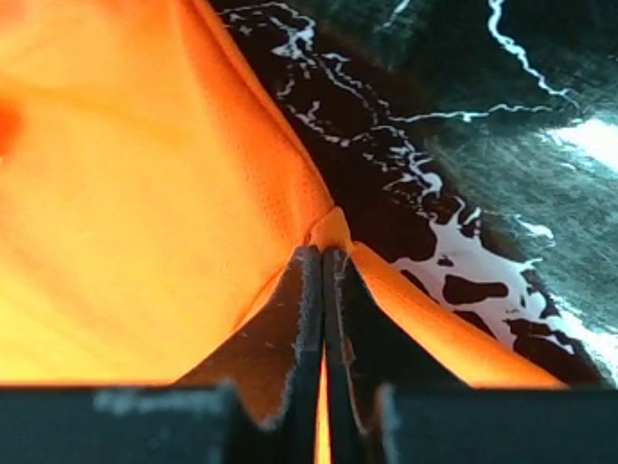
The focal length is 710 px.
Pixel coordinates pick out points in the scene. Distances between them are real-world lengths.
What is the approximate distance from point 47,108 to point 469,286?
0.125 metres

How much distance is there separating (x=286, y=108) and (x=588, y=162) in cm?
7.2

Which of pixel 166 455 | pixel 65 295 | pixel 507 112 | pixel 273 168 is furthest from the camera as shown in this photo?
pixel 65 295

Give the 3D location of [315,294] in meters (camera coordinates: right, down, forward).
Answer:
(0.001, 0.010, 0.117)

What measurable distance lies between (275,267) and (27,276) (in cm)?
10.4

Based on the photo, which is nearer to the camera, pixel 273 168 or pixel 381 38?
pixel 381 38

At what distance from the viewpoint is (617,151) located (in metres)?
0.147

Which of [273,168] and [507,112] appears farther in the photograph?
[273,168]

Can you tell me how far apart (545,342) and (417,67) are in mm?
82

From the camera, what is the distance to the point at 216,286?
8.47 inches

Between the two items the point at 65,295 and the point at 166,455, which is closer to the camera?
the point at 166,455

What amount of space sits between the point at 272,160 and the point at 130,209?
0.191 feet

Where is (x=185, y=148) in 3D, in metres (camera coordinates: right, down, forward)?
(-0.032, -0.022, 0.187)

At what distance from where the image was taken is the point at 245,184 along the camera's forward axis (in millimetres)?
183

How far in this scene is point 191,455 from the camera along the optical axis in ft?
0.109

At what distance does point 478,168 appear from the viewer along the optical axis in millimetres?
163

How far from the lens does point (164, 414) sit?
3.4 cm

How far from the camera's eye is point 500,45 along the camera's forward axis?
14.3 centimetres

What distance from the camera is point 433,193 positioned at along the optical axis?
172mm

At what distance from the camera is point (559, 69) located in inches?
5.56

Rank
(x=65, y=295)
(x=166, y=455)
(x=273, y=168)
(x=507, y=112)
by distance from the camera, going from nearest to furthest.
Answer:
(x=166, y=455) < (x=507, y=112) < (x=273, y=168) < (x=65, y=295)

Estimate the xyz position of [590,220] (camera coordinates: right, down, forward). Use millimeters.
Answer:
(65, -3, 160)

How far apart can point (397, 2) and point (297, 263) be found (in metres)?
0.060
